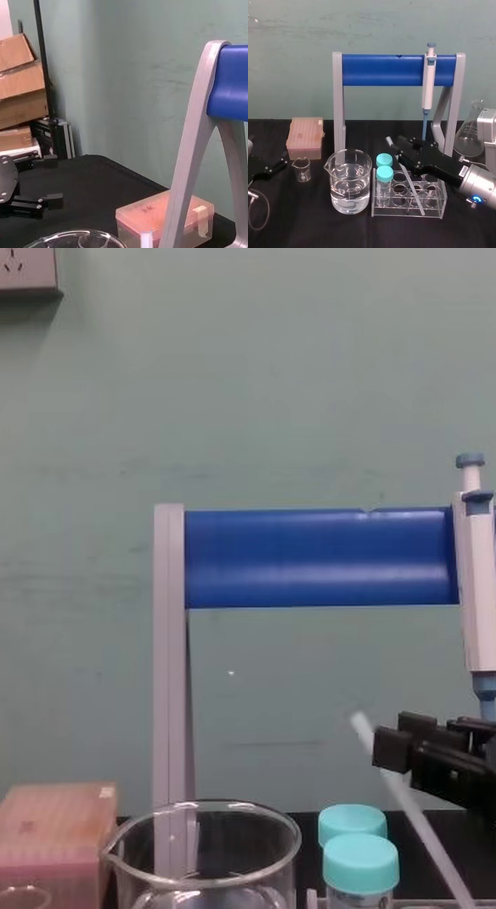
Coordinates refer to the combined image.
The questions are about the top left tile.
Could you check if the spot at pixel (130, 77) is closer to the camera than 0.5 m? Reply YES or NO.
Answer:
NO
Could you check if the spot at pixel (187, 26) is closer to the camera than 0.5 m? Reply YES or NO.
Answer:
NO
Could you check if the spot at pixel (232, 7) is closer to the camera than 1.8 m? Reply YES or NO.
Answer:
YES
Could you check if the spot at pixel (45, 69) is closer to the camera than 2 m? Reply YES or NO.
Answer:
YES
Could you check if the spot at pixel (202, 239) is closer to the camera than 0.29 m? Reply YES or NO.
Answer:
NO
